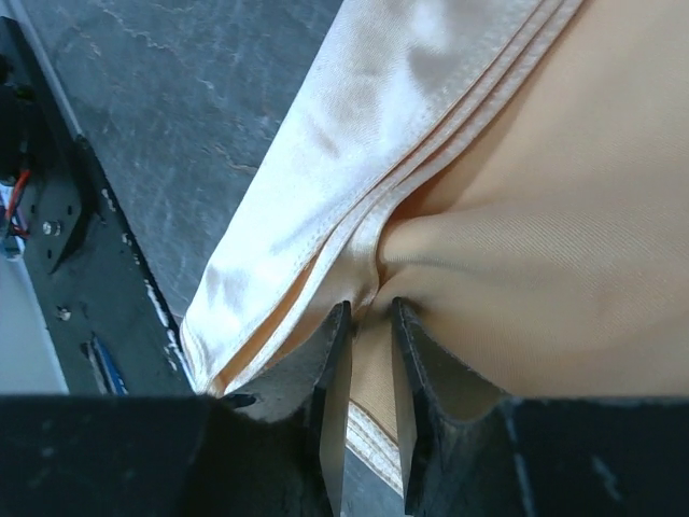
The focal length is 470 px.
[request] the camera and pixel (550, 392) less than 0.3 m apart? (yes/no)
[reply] Yes
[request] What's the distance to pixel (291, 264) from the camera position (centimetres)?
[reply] 16.6 cm
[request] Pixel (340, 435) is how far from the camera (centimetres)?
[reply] 11.3 cm
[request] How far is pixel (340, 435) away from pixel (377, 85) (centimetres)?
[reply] 10.3 cm
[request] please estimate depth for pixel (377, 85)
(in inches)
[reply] 5.7 in
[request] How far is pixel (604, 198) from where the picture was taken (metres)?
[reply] 0.111 m
